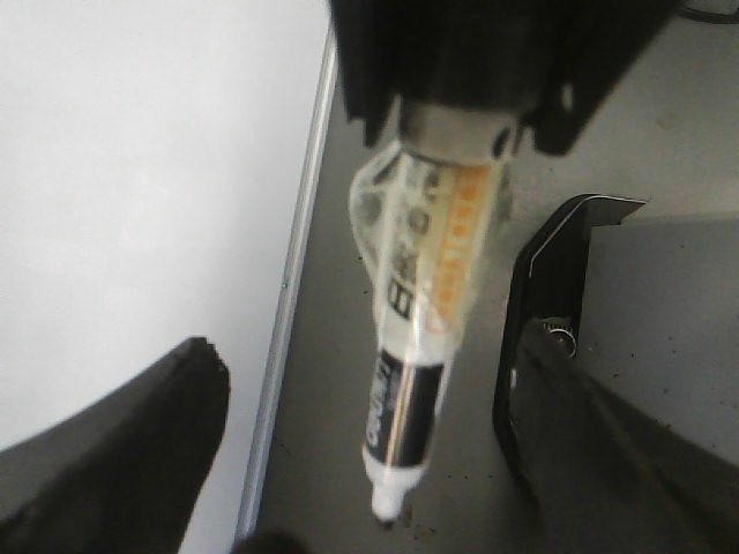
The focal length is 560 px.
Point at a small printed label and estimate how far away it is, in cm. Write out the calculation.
Location: (404, 392)
Opposite edges: (369, 405), (433, 416)
Apparent span = sqrt((433 - 369)**2 + (416 - 405)**2) = 65 px
Actual span ~ 1.3 cm
Depth = focal length * actual span / apparent span = 560 * 1.3 / 65 = 11.2 cm
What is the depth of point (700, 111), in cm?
108.1
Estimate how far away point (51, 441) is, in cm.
7.7
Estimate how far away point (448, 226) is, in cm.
8.0
